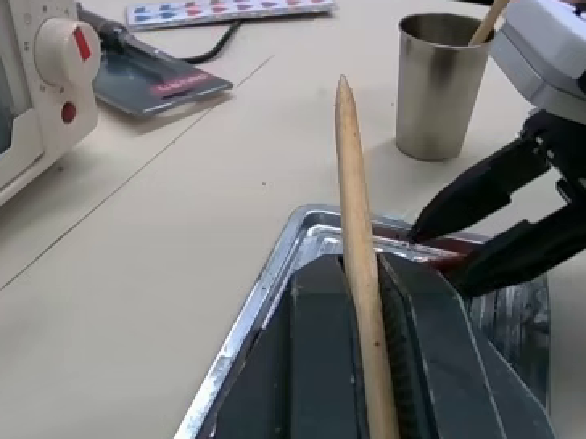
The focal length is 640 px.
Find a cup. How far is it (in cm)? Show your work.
Location: (440, 69)
Edges: (399, 86), (478, 89)
Apparent size = sqrt((478 - 399)^2 + (89 - 86)^2) = 79 px
Physical size ≈ 5.4 cm
Depth = focal length * physical size / apparent size = 640 * 5.4 / 79 = 43.7 cm
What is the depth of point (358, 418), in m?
0.062
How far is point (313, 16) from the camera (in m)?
0.687
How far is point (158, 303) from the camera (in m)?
0.345
